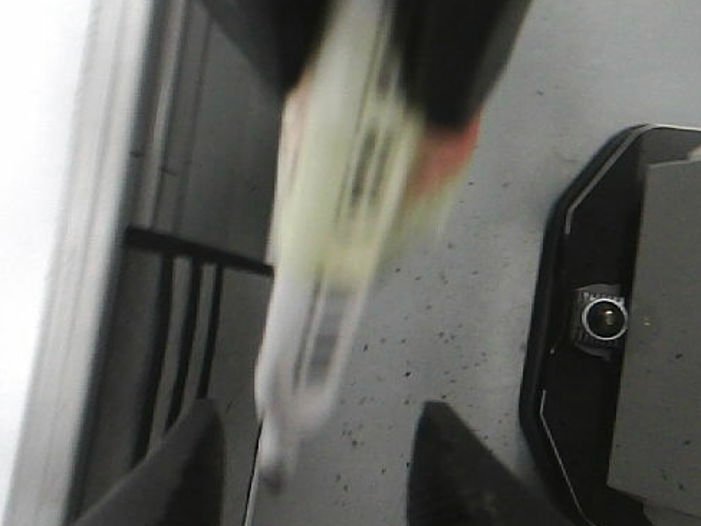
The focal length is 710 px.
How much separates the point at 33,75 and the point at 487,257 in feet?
2.860

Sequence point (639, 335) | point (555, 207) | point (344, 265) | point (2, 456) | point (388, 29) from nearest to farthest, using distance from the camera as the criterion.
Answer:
1. point (388, 29)
2. point (344, 265)
3. point (2, 456)
4. point (639, 335)
5. point (555, 207)

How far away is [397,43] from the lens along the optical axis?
78 mm

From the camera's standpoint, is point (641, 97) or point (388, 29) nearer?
point (388, 29)

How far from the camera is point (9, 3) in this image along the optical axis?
22.9 cm

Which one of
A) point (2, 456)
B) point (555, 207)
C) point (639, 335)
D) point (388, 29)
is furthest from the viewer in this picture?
point (555, 207)

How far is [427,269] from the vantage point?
106.0 centimetres

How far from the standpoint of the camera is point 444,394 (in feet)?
3.414

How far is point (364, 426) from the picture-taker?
1.053 metres

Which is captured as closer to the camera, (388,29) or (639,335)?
(388,29)

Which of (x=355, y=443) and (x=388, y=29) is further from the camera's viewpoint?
(x=355, y=443)

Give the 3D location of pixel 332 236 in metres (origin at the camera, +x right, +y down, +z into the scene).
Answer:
(-0.003, -0.004, 0.099)

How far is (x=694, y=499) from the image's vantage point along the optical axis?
2.144 ft

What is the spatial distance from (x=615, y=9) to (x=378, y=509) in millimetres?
807

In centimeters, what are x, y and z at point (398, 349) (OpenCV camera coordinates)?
(7.1, 12.9, 105.5)

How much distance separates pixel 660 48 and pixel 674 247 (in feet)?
1.423

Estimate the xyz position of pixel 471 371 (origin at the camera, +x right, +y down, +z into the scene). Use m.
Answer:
(0.175, 0.157, 1.037)

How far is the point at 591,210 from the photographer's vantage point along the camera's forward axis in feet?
3.034

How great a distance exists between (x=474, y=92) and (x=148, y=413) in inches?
13.73

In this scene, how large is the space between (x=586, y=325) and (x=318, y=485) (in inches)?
18.16

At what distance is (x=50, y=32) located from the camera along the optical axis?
239 millimetres

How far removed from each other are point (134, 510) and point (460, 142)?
62 millimetres

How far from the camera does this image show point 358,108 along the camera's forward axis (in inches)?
3.36
